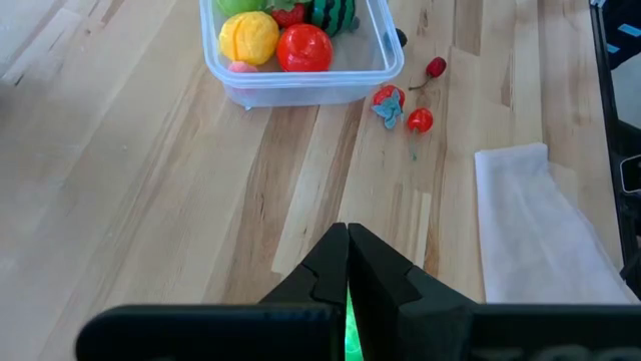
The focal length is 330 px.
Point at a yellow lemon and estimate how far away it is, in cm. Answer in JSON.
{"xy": [247, 39], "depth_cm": 30.7}
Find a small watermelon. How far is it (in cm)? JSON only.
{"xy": [324, 16], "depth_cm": 33.0}
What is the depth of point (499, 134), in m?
0.37
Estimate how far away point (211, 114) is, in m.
0.30
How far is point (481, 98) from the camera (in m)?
0.38
